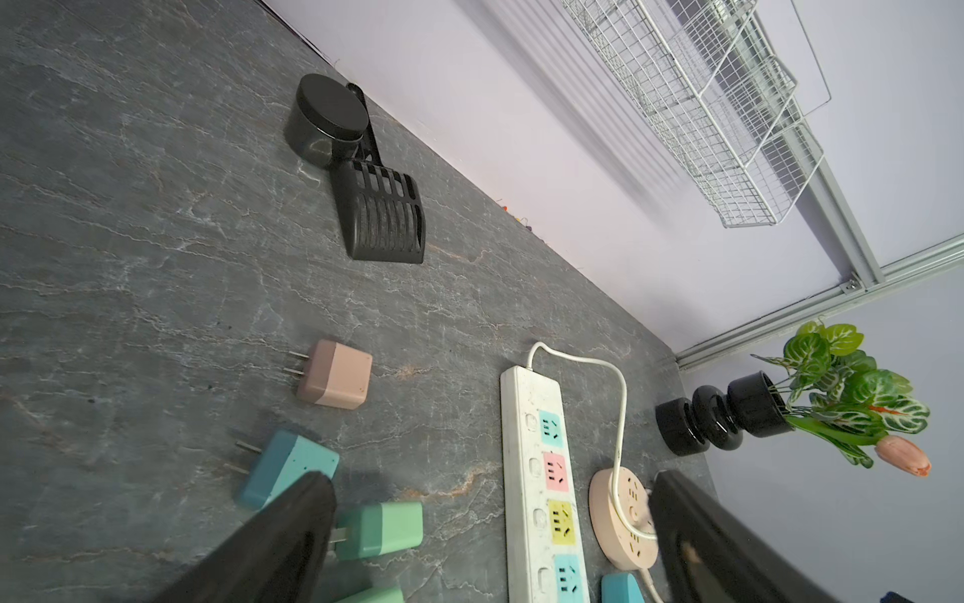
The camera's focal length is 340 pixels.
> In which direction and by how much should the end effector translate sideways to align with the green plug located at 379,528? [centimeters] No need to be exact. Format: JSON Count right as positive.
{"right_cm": -7}
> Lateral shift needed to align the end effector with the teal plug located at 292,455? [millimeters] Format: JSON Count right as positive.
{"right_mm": -122}
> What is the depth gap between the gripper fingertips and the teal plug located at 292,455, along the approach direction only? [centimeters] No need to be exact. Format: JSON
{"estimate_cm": 9}
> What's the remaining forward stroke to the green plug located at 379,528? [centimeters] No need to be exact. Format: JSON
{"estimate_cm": 6}
